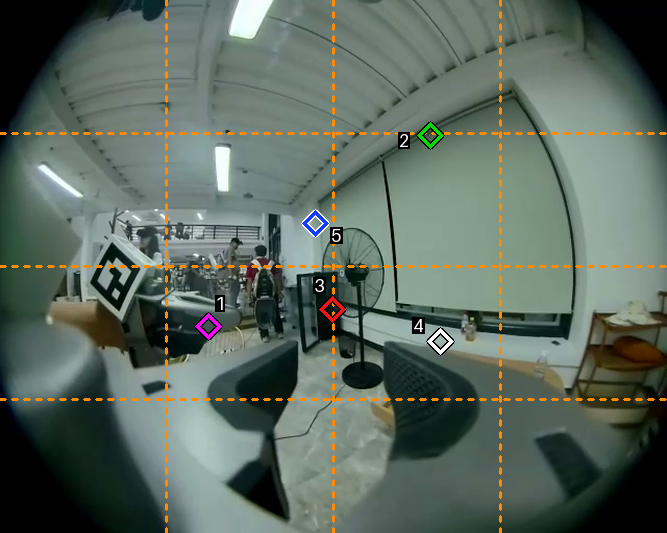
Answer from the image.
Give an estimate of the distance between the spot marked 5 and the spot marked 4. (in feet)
9.7 ft.
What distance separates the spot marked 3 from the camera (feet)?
7.9 ft.
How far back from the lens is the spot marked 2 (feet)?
4.3 ft.
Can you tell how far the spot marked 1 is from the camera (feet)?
0.6 ft.
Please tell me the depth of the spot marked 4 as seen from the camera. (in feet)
4.0 ft.
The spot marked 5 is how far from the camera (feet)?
10.7 ft.
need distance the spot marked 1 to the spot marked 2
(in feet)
7.5 ft.
